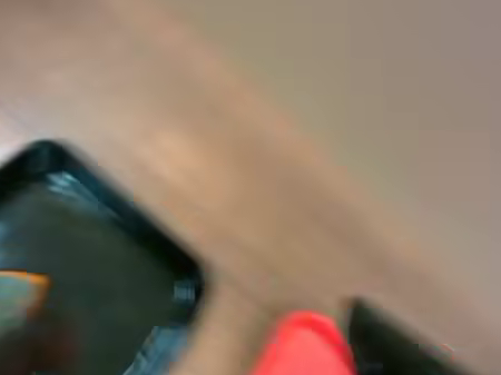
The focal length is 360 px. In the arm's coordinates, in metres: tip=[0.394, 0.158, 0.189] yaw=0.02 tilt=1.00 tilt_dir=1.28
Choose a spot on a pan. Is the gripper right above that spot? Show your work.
Pan: at (60, 255)
Spot straight below the gripper: (80, 350)
Offset right in the image: about -0.026 m
Offset up in the image: about 0.069 m
Image right, in the arm's axes = (cos(yaw), sin(yaw)) = (cos(0.02), sin(0.02)) = (1.000, 0.020)
Image up, in the arm's axes = (-sin(yaw), cos(yaw)) = (-0.020, 1.000)
Move = offset right * image right + offset up * image up = -0.026 * (1.000, 0.020) + 0.069 * (-0.020, 1.000) = (-0.027, 0.068) m
Goal = tip + move = (0.394, 0.158) + (-0.027, 0.068) = (0.367, 0.226) m
Length of the move = sqrt((-0.027)^2 + 0.068^2) = 0.073 m
Lined up (within 0.02 m)? 0.073 >= 0.02, so no
